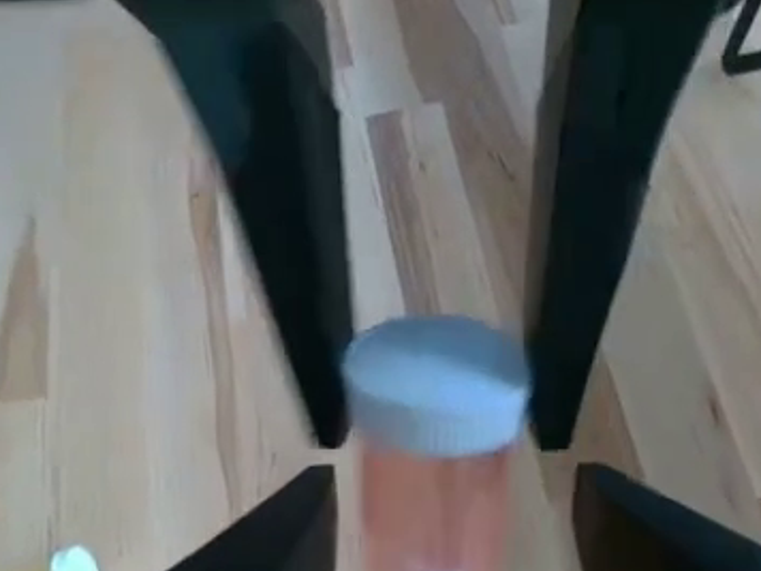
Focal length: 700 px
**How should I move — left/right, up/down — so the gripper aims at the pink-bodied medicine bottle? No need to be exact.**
Translate 1 cm to the left and 2 cm up.

